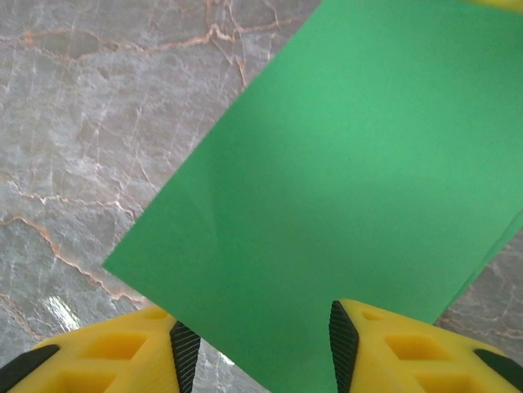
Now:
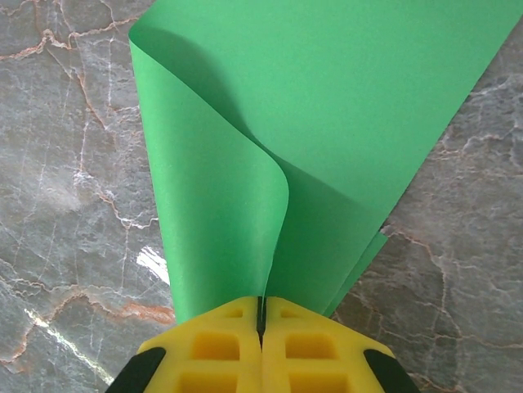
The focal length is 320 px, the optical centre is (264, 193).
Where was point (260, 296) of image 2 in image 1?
moved
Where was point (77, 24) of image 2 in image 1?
[242, 22]
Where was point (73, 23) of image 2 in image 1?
[239, 20]
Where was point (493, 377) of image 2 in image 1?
out of view
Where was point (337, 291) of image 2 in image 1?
[471, 259]
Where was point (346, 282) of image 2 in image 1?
[480, 252]
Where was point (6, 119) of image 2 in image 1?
[166, 93]
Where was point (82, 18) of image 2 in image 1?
[247, 17]
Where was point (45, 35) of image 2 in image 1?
[212, 28]
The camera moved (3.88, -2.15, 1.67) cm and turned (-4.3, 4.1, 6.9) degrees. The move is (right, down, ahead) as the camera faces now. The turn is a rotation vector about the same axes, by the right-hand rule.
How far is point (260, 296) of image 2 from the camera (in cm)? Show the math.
In image 1: it moved, so can't triangulate
Depth by eye ≈ 9.2 cm
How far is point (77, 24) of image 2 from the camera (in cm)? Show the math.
In image 1: (242, 22)
Lens distortion: small
With the camera's turn undone = (242, 22) rotated by (4.3, -4.1, -6.9) degrees = (194, -7)
Shift in x = 194 - 77 = 117 px
Pixels from centre = 194 - 264 = -70 px
Depth = (focal length · move right - pixels from centre · move ahead) / shift = (320 · 3.88 - (-70) · 1.67) / 117 = (1241.6 - (-116.9)) / 117 = 1358.5 / 117 = 11.6 cm
